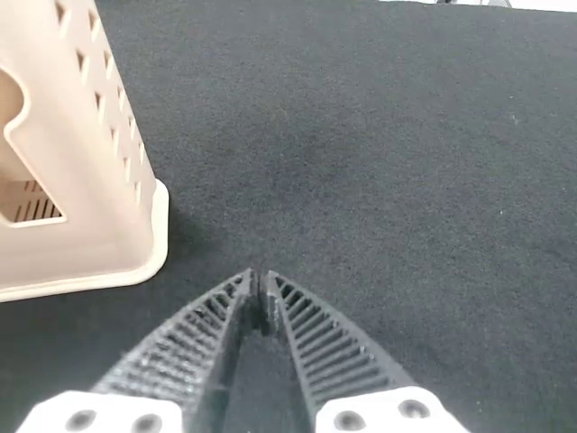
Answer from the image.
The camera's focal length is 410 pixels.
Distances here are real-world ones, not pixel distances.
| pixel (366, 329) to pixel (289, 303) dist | 85 mm. |
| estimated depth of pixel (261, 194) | 240 mm. |
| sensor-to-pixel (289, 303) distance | 119 mm. |
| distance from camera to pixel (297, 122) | 278 mm. |
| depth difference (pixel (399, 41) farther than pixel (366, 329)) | 144 mm. |
